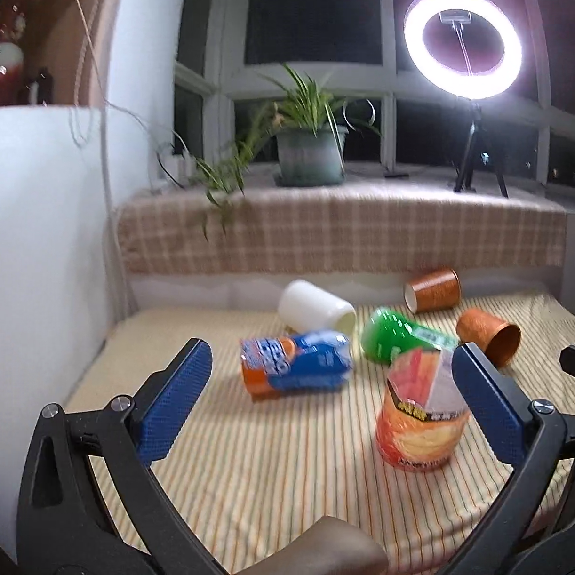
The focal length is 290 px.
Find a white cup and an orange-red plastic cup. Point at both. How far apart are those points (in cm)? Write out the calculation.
White cup: at (315, 307), depth ≈ 37.8 cm
Orange-red plastic cup: at (418, 415), depth ≈ 18.1 cm
Gap in the image plane ≈ 9.8 cm
Depth gap = 37.8 - 18.1 = 19.7 cm
Straight-line distance = √(gap in the image plane² + depth gap²) = √(9.8² + 19.7²) = 22.0 cm
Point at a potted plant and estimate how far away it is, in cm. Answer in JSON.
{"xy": [310, 147], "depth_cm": 50.8}
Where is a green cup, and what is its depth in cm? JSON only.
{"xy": [395, 338], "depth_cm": 33.4}
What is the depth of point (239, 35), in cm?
89.0
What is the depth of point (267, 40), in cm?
93.9
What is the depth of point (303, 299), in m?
0.393
